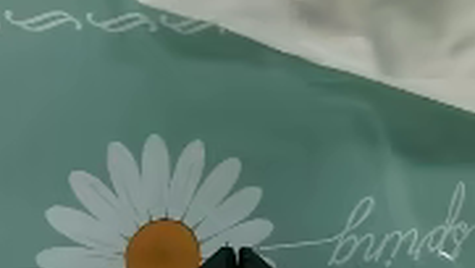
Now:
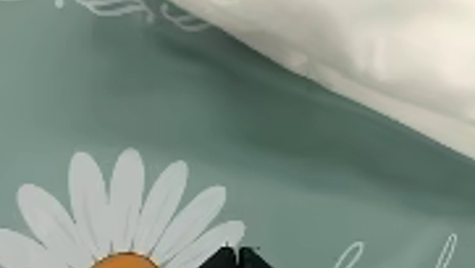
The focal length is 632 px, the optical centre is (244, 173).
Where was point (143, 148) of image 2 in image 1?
[165, 133]
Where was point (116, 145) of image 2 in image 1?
[143, 132]
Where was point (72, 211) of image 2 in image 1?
[114, 189]
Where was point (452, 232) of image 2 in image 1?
[460, 180]
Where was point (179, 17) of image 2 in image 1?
[179, 23]
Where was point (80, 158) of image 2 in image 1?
[114, 147]
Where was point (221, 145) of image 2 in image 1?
[231, 124]
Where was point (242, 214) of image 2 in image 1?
[258, 180]
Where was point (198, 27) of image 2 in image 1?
[198, 28]
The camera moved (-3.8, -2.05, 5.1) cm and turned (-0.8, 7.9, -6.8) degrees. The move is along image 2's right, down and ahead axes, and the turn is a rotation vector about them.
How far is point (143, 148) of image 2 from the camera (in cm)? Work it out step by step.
Match in image 1: (165, 133)
Lens distortion: small
Corrected for the turn = (165, 133) rotated by (0.8, -7.9, 6.8) degrees = (80, 108)
Parallax in x = 80 - 143 = -63 px
Pixels from centre = 80 - 244 = -164 px
Depth = (focal length · move right - pixels from centre · move ahead) / parallax = (632 · (-3.8) - (-164) · 5.1) / (-63) = (-2401.6 - (-836.4)) / (-63) = -1565.2 / (-63) = 24.8 cm
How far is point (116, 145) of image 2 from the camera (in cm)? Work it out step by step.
Match in image 1: (143, 132)
Lens distortion: small
Corrected for the turn = (143, 132) rotated by (0.8, -7.9, 6.8) degrees = (57, 104)
Parallax in x = 57 - 116 = -59 px
Pixels from centre = 57 - 244 = -187 px
Depth = (focal length · move right - pixels from centre · move ahead) / parallax = (632 · (-3.8) - (-187) · 5.1) / (-59) = (-2401.6 - (-953.7)) / (-59) = -1447.9 / (-59) = 24.5 cm
